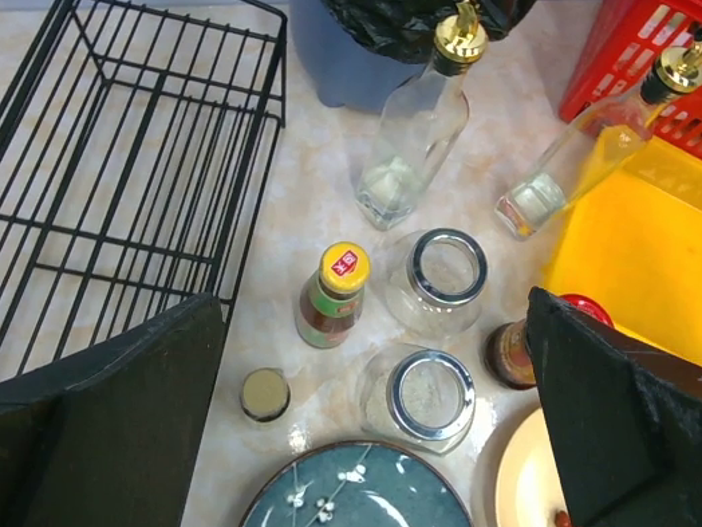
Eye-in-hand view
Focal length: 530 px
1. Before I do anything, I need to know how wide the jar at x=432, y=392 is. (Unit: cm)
9.5 cm.
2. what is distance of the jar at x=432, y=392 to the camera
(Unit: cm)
41.0 cm.
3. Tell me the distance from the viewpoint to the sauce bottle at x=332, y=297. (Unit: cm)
36.2 cm.
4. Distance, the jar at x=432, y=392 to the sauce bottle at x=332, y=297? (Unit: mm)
119 mm.
